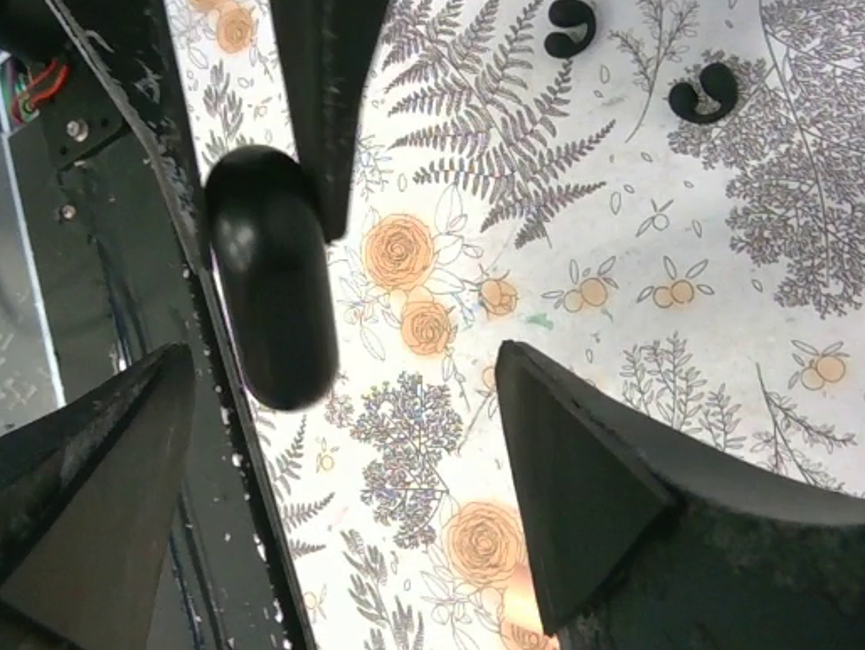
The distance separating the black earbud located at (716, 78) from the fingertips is 238 millimetres.
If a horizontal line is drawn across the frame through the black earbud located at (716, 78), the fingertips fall below it.
